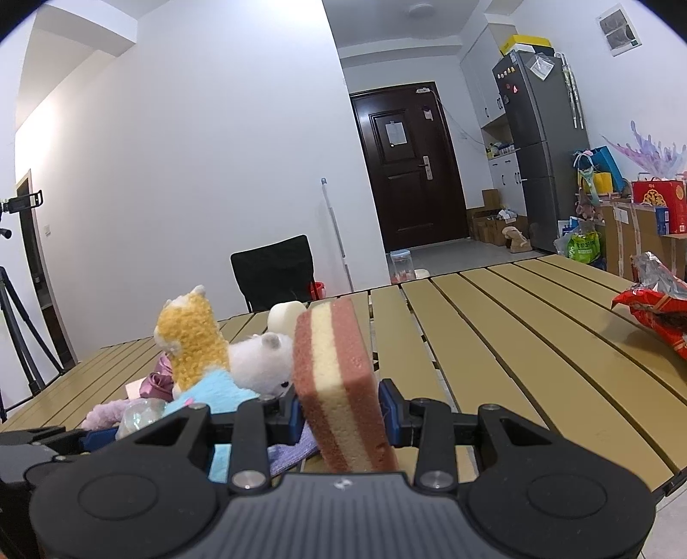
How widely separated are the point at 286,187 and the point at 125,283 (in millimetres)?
1354

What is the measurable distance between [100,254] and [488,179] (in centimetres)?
427.0

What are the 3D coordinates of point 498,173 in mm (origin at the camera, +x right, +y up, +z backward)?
(1876, 1682, -3327)

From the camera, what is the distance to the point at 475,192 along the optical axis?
12.017ft

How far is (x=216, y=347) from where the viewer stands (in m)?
0.244

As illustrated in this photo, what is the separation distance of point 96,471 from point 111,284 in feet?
8.259

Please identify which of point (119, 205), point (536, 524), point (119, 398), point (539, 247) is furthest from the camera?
point (539, 247)

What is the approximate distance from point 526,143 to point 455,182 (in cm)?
155.1

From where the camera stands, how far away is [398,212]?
12.514 feet

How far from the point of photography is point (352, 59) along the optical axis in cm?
312.2

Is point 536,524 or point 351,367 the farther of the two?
point 351,367

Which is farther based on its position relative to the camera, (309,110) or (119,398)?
(309,110)

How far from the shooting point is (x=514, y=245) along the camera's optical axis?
8.845 feet

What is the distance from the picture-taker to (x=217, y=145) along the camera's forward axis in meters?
1.601

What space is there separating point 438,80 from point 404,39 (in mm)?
711

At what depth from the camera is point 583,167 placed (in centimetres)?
167.3

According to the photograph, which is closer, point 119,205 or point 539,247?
point 119,205

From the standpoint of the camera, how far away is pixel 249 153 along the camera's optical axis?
161.2 cm

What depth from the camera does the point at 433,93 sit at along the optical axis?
329.8 centimetres

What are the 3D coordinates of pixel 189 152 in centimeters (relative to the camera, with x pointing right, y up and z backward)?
(-95.7, 96.8, -161.3)

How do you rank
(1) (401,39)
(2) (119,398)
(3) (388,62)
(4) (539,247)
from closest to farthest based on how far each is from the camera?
1. (2) (119,398)
2. (4) (539,247)
3. (1) (401,39)
4. (3) (388,62)

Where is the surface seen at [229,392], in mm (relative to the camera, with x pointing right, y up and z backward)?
(-83, -58, -212)

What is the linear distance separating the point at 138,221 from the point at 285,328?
197.5cm
